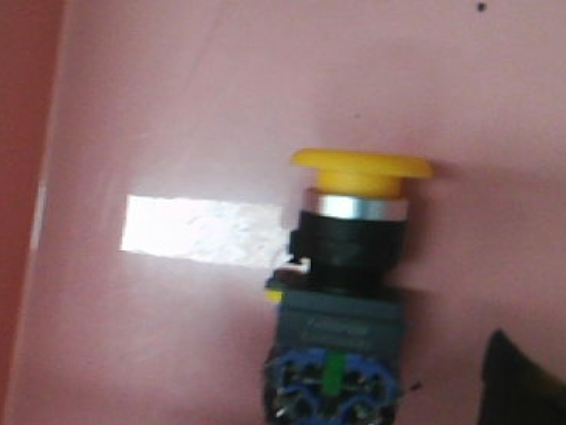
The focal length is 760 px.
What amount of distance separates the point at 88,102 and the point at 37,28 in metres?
0.028

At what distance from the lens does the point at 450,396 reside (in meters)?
0.236

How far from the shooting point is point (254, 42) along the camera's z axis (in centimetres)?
24.2

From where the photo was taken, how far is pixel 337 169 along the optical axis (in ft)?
0.671

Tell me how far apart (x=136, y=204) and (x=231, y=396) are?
68 millimetres

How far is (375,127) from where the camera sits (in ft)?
0.786

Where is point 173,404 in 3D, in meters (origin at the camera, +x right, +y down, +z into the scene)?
(-0.035, 0.061, 0.239)

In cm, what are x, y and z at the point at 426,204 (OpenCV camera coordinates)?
(4.3, -0.2, 23.8)

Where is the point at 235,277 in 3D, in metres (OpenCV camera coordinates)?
(-0.015, 0.021, 0.241)

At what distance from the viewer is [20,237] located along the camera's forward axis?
0.783 feet

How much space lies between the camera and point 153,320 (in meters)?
0.241

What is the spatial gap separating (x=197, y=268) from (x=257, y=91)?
5.9 cm

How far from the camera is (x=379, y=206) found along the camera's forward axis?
0.207 metres

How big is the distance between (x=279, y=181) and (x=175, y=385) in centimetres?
7.3

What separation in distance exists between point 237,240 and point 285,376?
5.2 centimetres

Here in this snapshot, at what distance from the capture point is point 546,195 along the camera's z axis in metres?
0.235

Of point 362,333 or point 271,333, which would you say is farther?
point 271,333

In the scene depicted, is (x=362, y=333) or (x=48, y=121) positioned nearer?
(x=362, y=333)

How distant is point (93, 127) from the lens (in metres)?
0.245
